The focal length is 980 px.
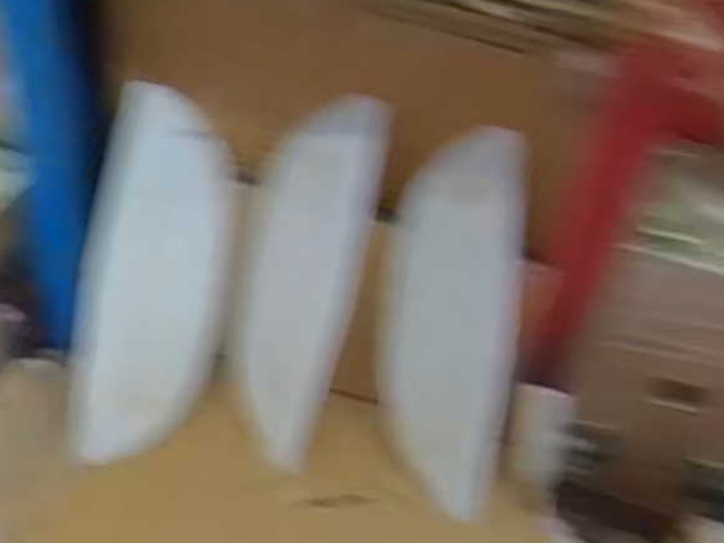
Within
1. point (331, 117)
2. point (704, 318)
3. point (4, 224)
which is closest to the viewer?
point (704, 318)

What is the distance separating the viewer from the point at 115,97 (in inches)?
21.98

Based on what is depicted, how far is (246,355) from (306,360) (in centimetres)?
3.9

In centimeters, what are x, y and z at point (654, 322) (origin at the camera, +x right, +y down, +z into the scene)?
(5.3, 0.9, 18.1)

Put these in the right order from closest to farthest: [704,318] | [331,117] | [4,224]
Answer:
[704,318]
[331,117]
[4,224]

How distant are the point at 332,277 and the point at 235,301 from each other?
0.220ft

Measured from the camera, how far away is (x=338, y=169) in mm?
549

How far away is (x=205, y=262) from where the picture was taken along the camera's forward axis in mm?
571

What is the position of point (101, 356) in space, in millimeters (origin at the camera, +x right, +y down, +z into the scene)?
(-151, 49, 563)

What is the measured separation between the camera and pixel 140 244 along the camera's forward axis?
1.847ft

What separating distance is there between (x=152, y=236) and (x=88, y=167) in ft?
0.183

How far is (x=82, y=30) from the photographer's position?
538 millimetres

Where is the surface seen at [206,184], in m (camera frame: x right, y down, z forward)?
(-0.091, -0.051, 0.570)

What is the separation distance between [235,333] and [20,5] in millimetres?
218

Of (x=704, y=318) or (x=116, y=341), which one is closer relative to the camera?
(x=704, y=318)

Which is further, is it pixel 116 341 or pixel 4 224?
pixel 4 224

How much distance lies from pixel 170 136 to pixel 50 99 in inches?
2.73

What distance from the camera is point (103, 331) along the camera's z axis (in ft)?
1.847

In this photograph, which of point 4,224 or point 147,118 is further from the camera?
point 4,224

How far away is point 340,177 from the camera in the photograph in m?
0.549

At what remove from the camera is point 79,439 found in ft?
1.836

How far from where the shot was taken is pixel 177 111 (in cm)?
56.2

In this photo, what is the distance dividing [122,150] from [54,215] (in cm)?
5.7
